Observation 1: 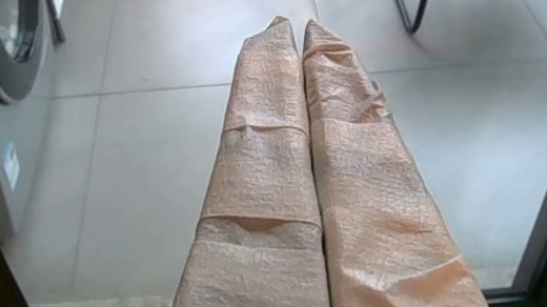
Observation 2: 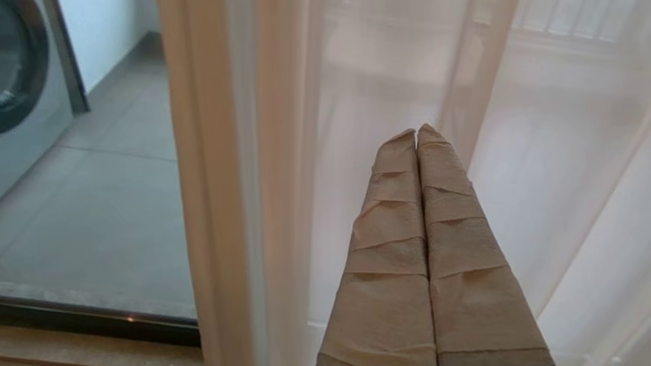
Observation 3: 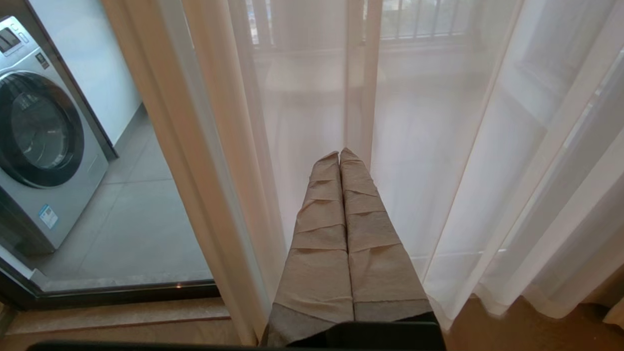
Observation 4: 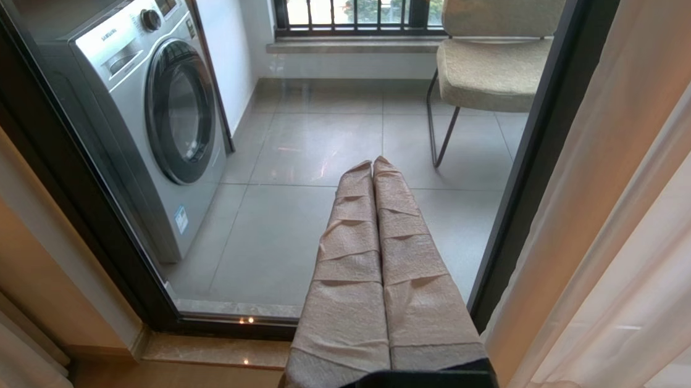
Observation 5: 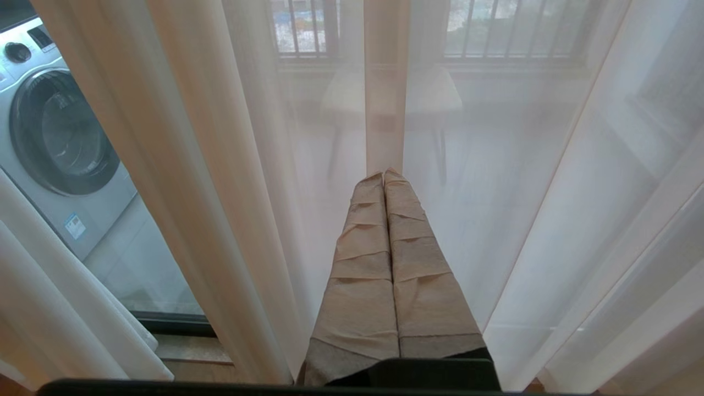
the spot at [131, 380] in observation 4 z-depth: 1.01 m
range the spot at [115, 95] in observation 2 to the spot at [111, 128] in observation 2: 0.18 m
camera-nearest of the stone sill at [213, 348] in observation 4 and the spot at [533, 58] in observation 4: the stone sill at [213, 348] in observation 4
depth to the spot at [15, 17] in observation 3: 1.08 m
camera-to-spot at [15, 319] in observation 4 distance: 0.87 m
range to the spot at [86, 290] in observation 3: 1.07 m
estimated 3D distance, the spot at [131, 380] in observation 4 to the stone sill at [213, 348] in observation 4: 0.22 m
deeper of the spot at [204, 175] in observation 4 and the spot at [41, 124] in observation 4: the spot at [204, 175] in observation 4
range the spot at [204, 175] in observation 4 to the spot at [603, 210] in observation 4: 1.15 m
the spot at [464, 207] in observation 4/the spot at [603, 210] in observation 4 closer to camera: the spot at [603, 210] in observation 4
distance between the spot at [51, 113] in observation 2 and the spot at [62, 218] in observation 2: 0.35 m
